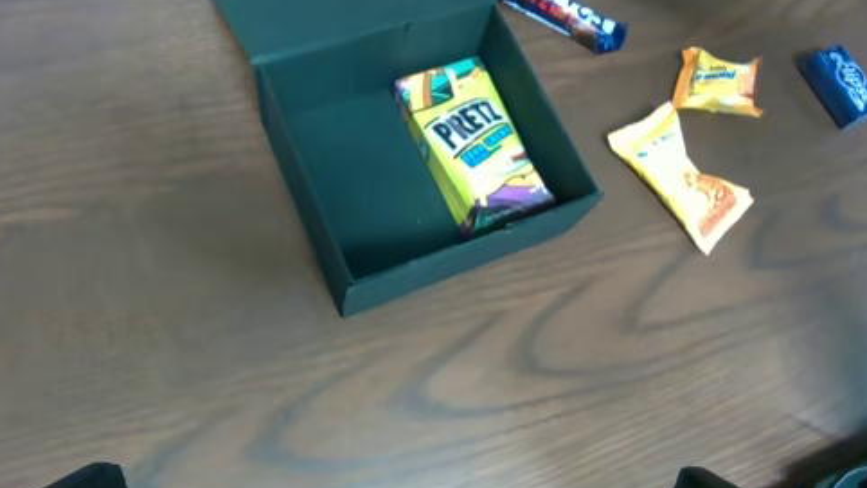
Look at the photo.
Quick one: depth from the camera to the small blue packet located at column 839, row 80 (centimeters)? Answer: 55.1 centimeters
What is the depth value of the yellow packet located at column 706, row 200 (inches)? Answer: 19.6 inches
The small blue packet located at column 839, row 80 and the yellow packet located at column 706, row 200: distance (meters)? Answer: 0.207 meters
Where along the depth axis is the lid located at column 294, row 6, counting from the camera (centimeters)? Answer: 45.3 centimeters
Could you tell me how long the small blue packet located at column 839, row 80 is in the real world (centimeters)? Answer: 7.6 centimeters
